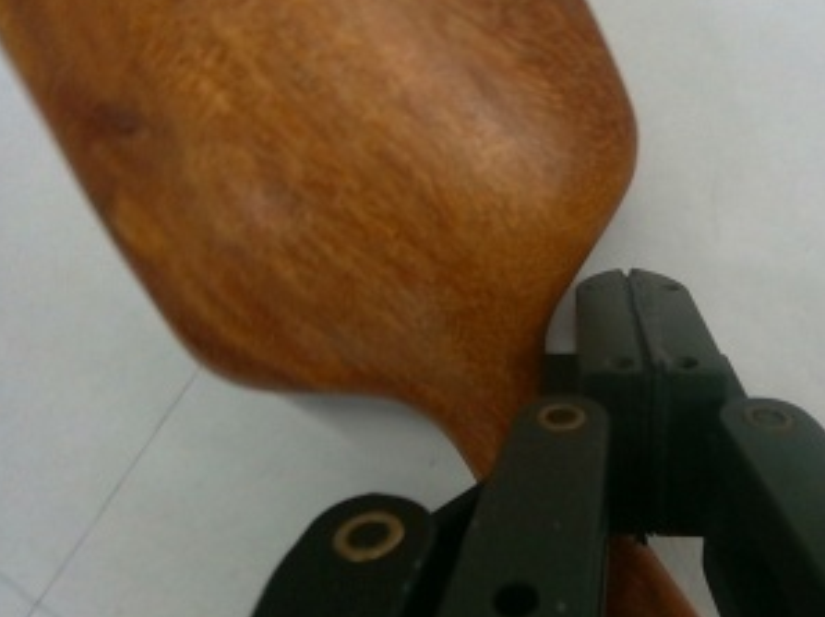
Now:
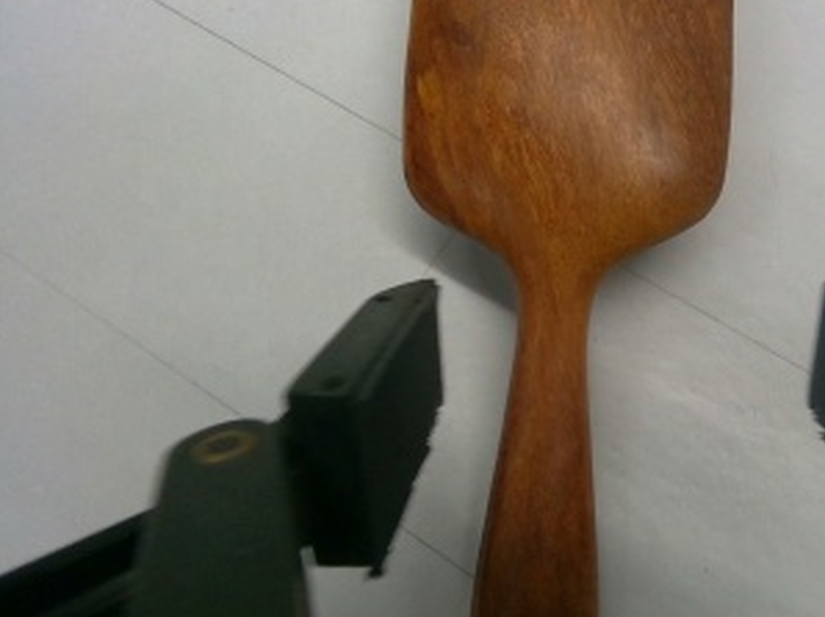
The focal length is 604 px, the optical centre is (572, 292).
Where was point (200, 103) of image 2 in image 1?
out of view
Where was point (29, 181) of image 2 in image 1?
out of view
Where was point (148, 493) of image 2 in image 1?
out of view
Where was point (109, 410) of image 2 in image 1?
out of view
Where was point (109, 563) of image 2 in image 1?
on the gripper
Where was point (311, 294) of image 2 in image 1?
[58, 379]
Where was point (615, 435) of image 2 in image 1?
hidden
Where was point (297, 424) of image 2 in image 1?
on the gripper
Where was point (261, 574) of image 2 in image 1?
on the gripper
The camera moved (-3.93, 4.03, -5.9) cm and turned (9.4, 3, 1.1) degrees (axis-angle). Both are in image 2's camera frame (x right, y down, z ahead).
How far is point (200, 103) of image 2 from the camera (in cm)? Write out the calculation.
Same point in image 1: out of view, so can't triangulate
Estimated depth ≈ 19.2 cm
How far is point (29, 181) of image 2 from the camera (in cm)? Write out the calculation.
Same point in image 1: out of view, so can't triangulate
Estimated depth ≈ 18.6 cm
